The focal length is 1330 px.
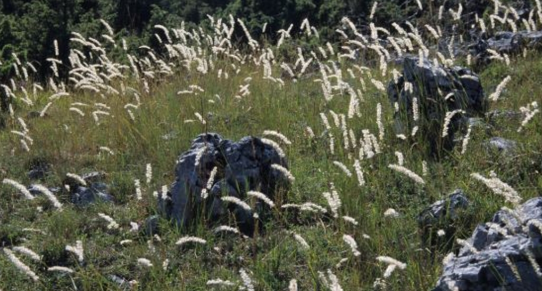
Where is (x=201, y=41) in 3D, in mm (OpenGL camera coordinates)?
(-1331, 1996, -25536)

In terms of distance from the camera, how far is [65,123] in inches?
687

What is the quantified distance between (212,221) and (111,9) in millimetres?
21913

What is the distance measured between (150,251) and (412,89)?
402 centimetres

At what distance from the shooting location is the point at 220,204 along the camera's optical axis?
10882mm

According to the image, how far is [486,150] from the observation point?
1133 cm

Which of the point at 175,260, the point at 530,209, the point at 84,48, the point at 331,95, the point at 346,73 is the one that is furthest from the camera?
the point at 84,48

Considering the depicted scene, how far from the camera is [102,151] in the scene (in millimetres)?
14727

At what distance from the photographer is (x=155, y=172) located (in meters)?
13.4

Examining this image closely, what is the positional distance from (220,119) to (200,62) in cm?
77

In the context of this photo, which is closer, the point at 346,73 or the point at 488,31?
the point at 346,73

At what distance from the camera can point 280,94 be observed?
1644 centimetres

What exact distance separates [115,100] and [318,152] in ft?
16.2

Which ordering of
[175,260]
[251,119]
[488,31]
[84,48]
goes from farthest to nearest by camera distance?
[84,48], [488,31], [251,119], [175,260]

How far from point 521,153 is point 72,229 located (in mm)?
3815

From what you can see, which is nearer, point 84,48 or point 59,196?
point 59,196

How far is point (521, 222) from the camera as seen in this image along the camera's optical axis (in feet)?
20.1

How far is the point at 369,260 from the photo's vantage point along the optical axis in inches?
349

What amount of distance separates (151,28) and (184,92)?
13135 mm

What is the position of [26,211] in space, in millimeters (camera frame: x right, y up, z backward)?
(-2248, -609, -12241)

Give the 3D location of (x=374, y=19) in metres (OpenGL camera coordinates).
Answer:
(2.08, 2.53, -26.83)

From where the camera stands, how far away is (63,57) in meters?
28.7

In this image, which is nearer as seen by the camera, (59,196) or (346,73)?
(59,196)
